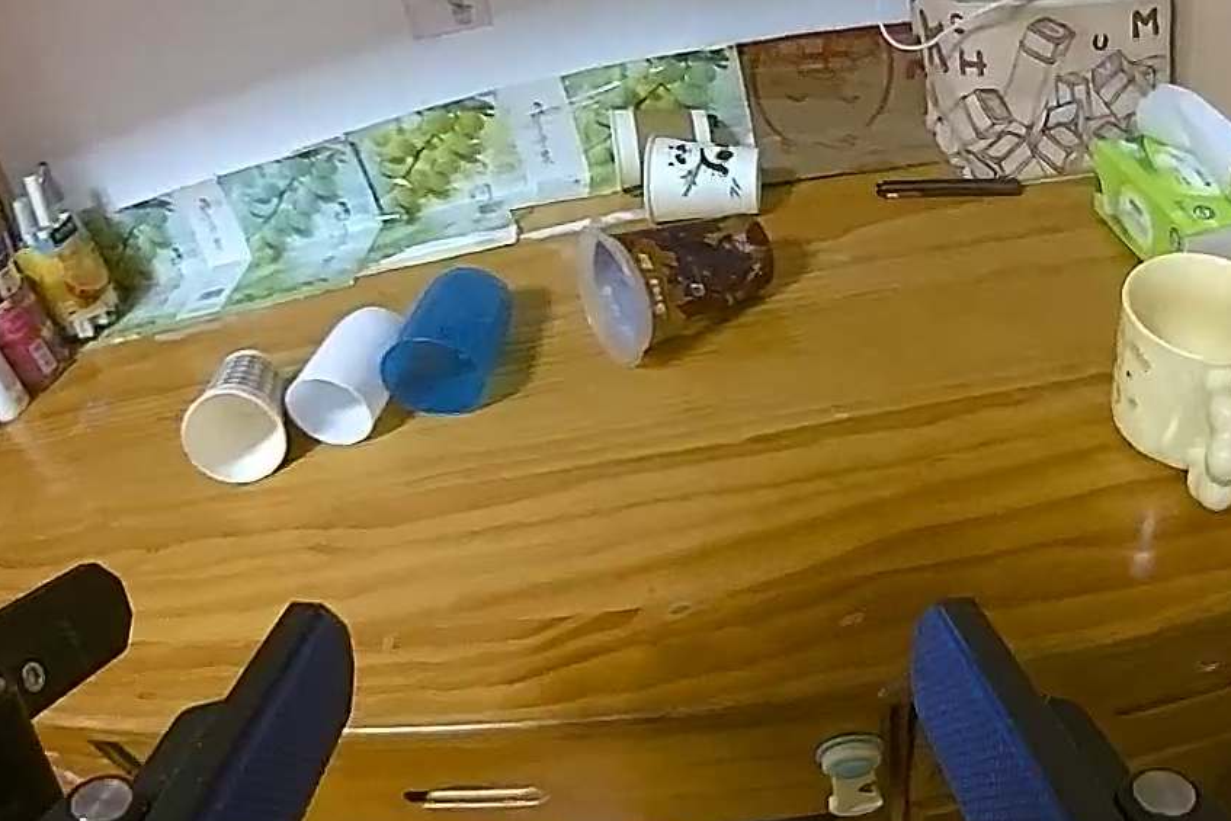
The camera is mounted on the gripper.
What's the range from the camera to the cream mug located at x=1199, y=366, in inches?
13.9
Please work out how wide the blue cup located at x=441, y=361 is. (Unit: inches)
2.5
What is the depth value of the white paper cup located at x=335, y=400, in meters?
0.564
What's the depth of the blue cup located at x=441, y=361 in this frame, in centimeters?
56.0
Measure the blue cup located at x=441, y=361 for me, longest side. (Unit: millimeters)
106
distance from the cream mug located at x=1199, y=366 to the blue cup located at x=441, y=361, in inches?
17.1
